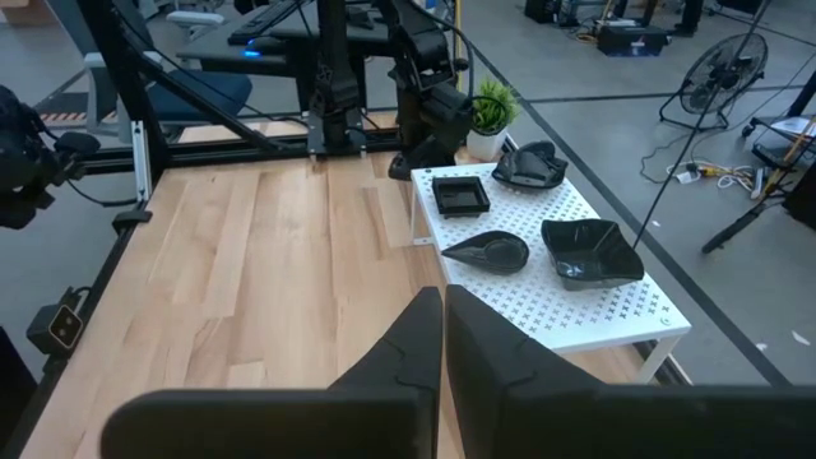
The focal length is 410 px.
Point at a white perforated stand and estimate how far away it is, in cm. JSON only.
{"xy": [590, 319], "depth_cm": 40.5}
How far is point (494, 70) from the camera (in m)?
3.71
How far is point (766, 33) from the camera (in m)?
4.18
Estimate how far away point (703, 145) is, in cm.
275.3
